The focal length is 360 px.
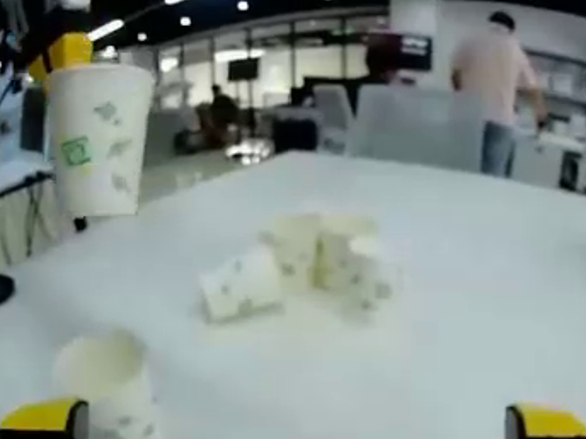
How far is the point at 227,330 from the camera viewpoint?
0.360 metres

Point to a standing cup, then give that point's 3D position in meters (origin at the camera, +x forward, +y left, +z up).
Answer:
(111, 390), at (0.181, 0.111, -0.102)

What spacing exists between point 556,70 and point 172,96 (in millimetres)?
5618

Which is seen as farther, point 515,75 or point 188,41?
point 188,41

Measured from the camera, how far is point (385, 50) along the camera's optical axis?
2750 millimetres

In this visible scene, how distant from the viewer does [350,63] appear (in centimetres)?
518.8

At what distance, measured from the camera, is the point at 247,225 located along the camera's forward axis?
64.2 cm

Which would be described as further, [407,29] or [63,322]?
[407,29]

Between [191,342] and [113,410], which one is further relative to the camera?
[191,342]

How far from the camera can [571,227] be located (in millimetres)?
607

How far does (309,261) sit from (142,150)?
0.253 metres

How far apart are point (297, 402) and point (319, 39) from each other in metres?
5.869

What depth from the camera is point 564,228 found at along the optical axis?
0.597 m

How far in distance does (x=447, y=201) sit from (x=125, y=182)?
719 millimetres

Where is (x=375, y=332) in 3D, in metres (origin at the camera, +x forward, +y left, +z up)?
(0.348, -0.085, -0.114)

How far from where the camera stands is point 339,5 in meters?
4.968

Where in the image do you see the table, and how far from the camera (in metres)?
(411, 397), 0.263 metres

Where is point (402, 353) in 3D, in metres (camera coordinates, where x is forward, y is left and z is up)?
(0.317, -0.106, -0.126)

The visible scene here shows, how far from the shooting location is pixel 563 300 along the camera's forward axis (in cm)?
36.9
